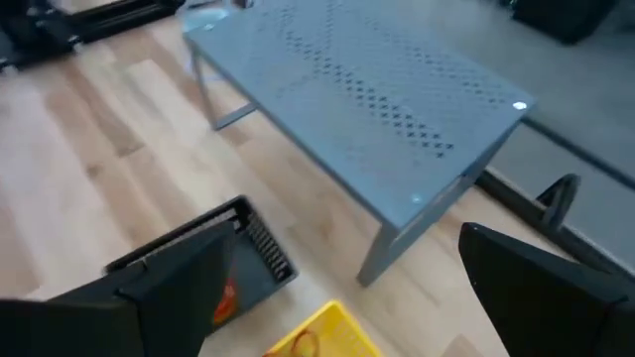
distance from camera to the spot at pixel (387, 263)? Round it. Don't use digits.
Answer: fifteen inches
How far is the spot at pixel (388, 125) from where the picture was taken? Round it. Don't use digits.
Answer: twelve inches
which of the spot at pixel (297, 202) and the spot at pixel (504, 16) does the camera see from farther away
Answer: the spot at pixel (504, 16)
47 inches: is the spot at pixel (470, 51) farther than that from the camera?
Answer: yep
